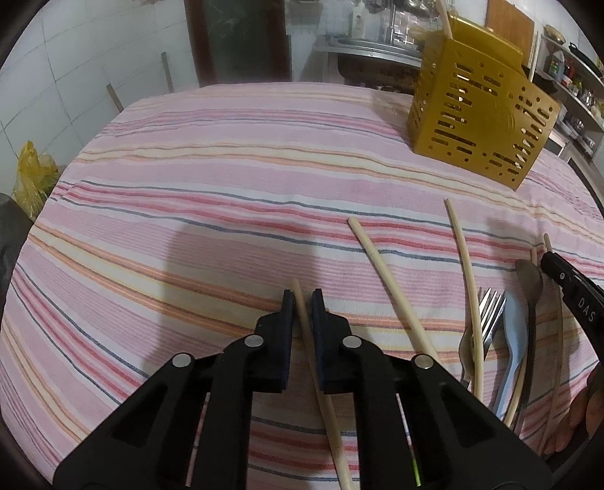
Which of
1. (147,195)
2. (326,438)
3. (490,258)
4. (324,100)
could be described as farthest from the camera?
(324,100)

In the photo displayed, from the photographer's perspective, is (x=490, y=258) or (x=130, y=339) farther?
(x=490, y=258)

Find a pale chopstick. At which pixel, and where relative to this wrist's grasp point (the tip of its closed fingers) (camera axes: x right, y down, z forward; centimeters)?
(322, 398), offset (1.0, 4.1, -3.8)

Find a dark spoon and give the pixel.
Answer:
(530, 279)

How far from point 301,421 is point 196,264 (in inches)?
4.27

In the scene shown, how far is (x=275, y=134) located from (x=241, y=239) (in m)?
0.125

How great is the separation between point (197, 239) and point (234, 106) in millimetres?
205

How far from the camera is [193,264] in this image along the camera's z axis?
0.135 meters

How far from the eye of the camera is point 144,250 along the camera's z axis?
139 millimetres

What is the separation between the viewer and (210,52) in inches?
41.85

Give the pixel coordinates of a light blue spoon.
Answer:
(513, 346)

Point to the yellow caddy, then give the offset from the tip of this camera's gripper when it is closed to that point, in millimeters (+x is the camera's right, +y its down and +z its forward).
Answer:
(479, 124), offset (171, -145, 23)

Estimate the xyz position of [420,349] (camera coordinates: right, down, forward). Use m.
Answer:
(0.065, 0.060, 0.105)

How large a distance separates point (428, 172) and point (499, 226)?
0.085 m

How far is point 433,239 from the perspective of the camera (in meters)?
0.144

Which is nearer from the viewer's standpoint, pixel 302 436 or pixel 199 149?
pixel 302 436

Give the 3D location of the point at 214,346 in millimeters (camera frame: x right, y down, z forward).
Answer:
(-46, 56, 107)

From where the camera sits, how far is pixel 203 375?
0.062m

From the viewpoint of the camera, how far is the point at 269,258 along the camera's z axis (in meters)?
0.138

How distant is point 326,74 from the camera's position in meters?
0.767

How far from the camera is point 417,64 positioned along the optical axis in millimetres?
607

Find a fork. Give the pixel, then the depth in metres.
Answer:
(489, 316), 0.109 metres
